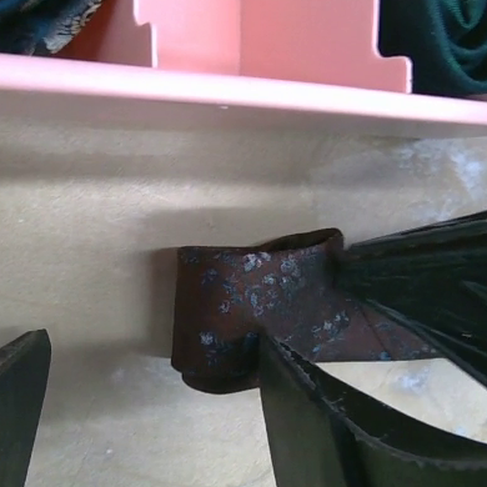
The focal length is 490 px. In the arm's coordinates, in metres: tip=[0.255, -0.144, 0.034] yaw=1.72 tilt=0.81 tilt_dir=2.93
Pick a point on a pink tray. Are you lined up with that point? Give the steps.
Pink tray: at (214, 43)
Going straight down, the gripper lands at: (129, 327)
Offset right in the picture ≈ 0.029 m
Offset up in the picture ≈ 0.099 m
Picture right, in the arm's axes = (cos(yaw), sin(yaw)) = (cos(1.72), sin(1.72)) = (-0.149, 0.989)
Picture up, in the arm's axes = (-sin(yaw), cos(yaw)) = (-0.989, -0.149)
Move = offset right · picture right + offset up · picture up = 0.029 · (-0.149, 0.989) + 0.099 · (-0.989, -0.149) = (-0.102, 0.014) m
Goal = tip + move = (0.255, -0.144) + (-0.102, 0.014) = (0.153, -0.130) m
Distance to move = √((-0.102)² + 0.014²) = 0.103 m
Lined up (within 0.02 m)? 0.103 ≥ 0.02, so no
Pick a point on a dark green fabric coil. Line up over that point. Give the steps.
Dark green fabric coil: at (472, 23)
Going straight down, the gripper lands at: (129, 327)
Offset right in the picture ≈ 0.069 m
Offset up in the picture ≈ 0.088 m
Picture right, in the arm's axes = (cos(yaw), sin(yaw)) = (cos(1.72), sin(1.72)) = (-0.149, 0.989)
Picture up, in the arm's axes = (-sin(yaw), cos(yaw)) = (-0.989, -0.149)
Move = offset right · picture right + offset up · picture up = 0.069 · (-0.149, 0.989) + 0.088 · (-0.989, -0.149) = (-0.097, 0.055) m
Goal = tip + move = (0.255, -0.144) + (-0.097, 0.055) = (0.158, -0.089) m
Distance to move = √((-0.097)² + 0.055²) = 0.112 m
Lined up to begin with (within 0.02 m)? 0.112 ≥ 0.02, so no
